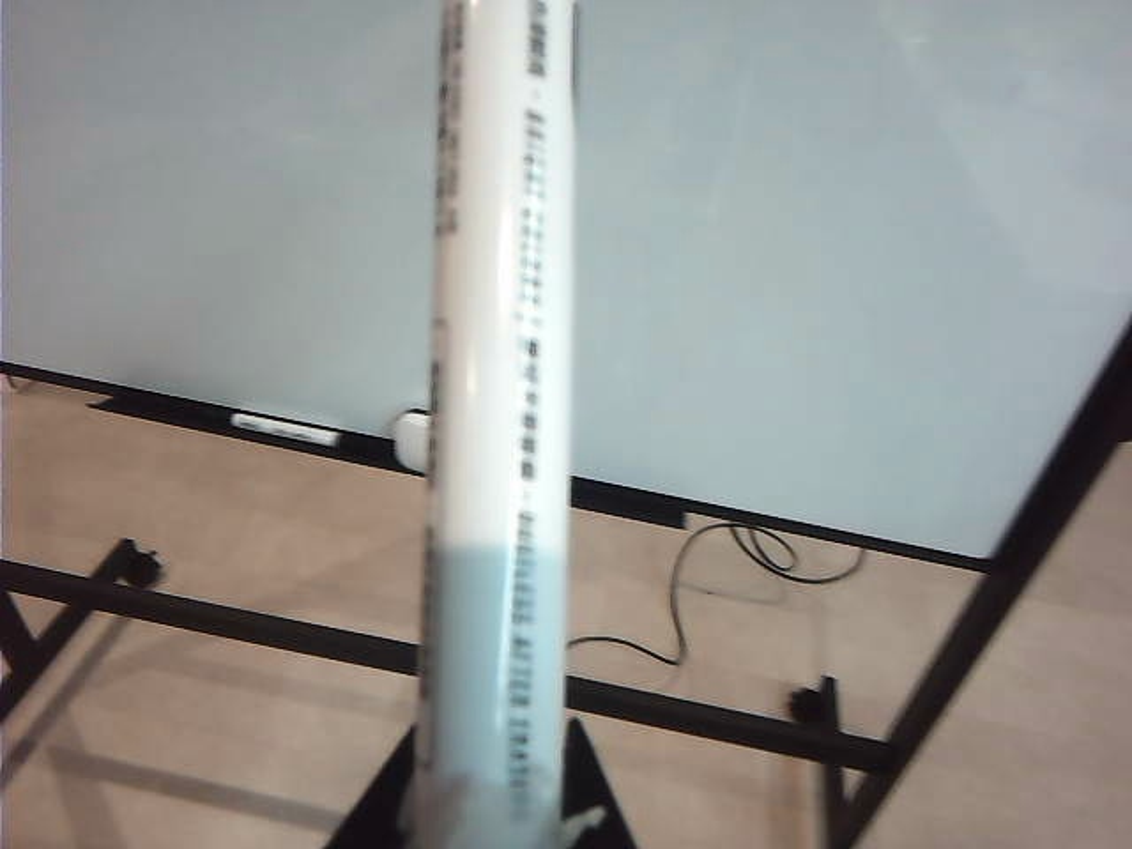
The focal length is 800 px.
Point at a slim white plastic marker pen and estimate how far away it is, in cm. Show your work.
Pixel: (524, 496)
Opposite edges: (434, 422), (569, 427)
Size in the image = sqrt((569 - 434)^2 + (427 - 422)^2) = 135 px
Actual size ≈ 1.4 cm
Distance = focal length * actual size / size in the image = 800 * 1.4 / 135 = 8.3 cm
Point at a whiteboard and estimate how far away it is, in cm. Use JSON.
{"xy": [855, 207], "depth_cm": 57.3}
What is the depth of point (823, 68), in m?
0.523
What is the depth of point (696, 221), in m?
0.603
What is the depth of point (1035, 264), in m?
0.573
